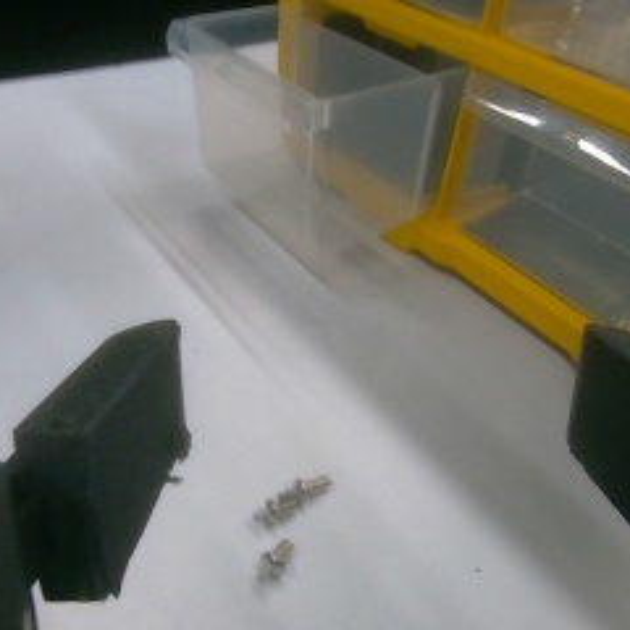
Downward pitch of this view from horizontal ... 42°
